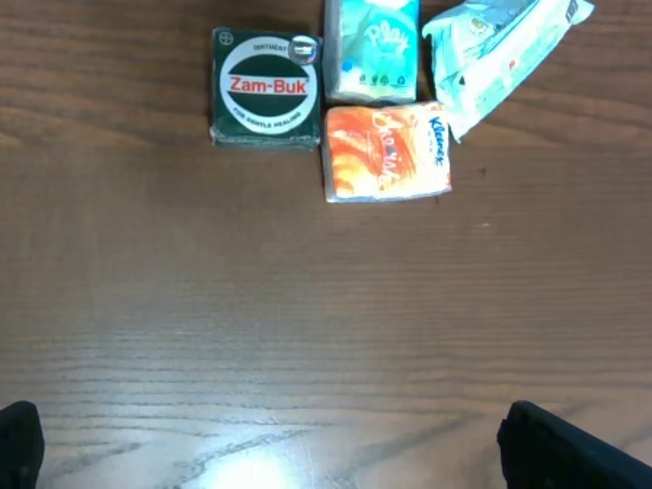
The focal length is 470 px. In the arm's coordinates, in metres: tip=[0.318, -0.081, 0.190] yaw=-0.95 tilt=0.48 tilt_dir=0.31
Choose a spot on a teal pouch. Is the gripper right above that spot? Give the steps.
Teal pouch: at (495, 35)
Going straight down, the gripper lands at: (217, 316)
Gap right in the picture ≈ 0.154 m
Gap up in the picture ≈ 0.163 m
Picture right, in the arm's axes = (cos(yaw), sin(yaw)) = (cos(-0.95), sin(-0.95)) = (0.582, -0.813)
Picture up, in the arm's axes = (-sin(yaw), cos(yaw)) = (0.813, 0.582)
Move = gap right × picture right + gap up × picture up = 0.154 × (0.582, -0.813) + 0.163 × (0.813, 0.582) = (0.222, -0.030) m
Goal = tip + move = (0.318, -0.081) + (0.222, -0.030) = (0.540, -0.111) m
Distance to move = √(0.222² + (-0.030)²) = 0.224 m
Lined up (within 0.02 m)? 0.224 ≥ 0.02, so no
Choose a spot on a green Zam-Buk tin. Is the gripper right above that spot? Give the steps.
Green Zam-Buk tin: at (267, 67)
Going straight down, the gripper lands at: (217, 316)
Gap right in the picture ≈ 0.026 m
Gap up in the picture ≈ 0.145 m
Picture right, in the arm's axes = (cos(yaw), sin(yaw)) = (cos(-0.95), sin(-0.95)) = (0.582, -0.813)
Picture up, in the arm's axes = (-sin(yaw), cos(yaw)) = (0.813, 0.582)
Move = gap right × picture right + gap up × picture up = 0.026 × (0.582, -0.813) + 0.145 × (0.813, 0.582) = (0.133, 0.063) m
Goal = tip + move = (0.318, -0.081) + (0.133, 0.063) = (0.451, -0.018) m
Distance to move = √(0.133² + 0.063²) = 0.147 m
Lined up (within 0.02 m)? 0.147 ≥ 0.02, so no
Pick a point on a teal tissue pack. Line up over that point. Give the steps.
Teal tissue pack: at (373, 26)
Going straight down, the gripper lands at: (217, 316)
Gap right in the picture ≈ 0.085 m
Gap up in the picture ≈ 0.168 m
Picture right, in the arm's axes = (cos(yaw), sin(yaw)) = (cos(-0.95), sin(-0.95)) = (0.582, -0.813)
Picture up, in the arm's axes = (-sin(yaw), cos(yaw)) = (0.813, 0.582)
Move = gap right × picture right + gap up × picture up = 0.085 × (0.582, -0.813) + 0.168 × (0.813, 0.582) = (0.186, 0.029) m
Goal = tip + move = (0.318, -0.081) + (0.186, 0.029) = (0.504, -0.052) m
Distance to move = √(0.186² + 0.029²) = 0.188 m
Lined up to begin with (within 0.02 m)? 0.188 ≥ 0.02, so no
